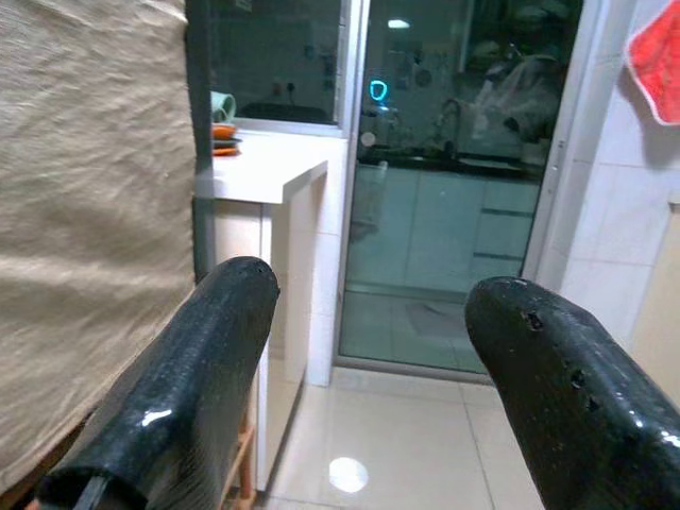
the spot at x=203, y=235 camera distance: 21.9 inches
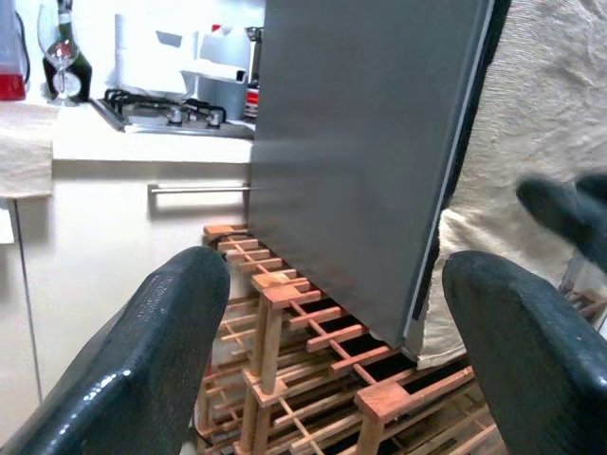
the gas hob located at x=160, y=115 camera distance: 30.3 inches
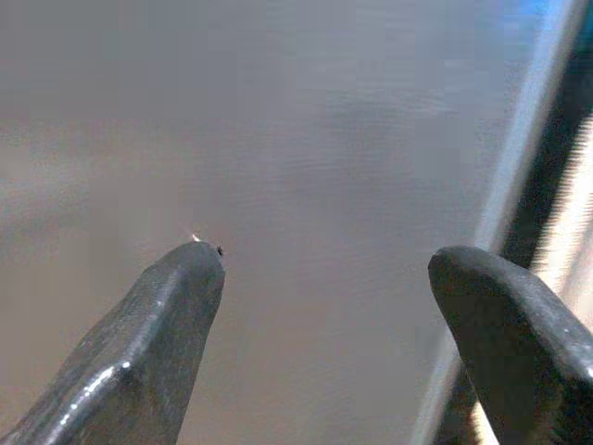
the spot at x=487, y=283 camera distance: 3.0 inches
